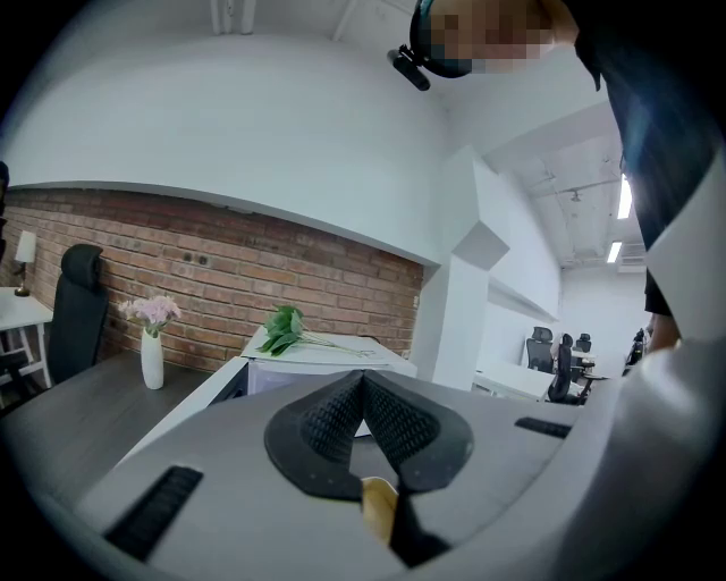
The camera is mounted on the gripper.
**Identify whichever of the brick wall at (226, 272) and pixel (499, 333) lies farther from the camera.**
pixel (499, 333)

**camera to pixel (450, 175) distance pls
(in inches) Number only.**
33.5

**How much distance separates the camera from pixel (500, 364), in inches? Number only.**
54.9

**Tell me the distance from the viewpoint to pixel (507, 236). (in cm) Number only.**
81.2

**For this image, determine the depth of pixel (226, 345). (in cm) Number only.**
55.5

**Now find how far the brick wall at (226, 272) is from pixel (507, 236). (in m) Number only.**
1.429

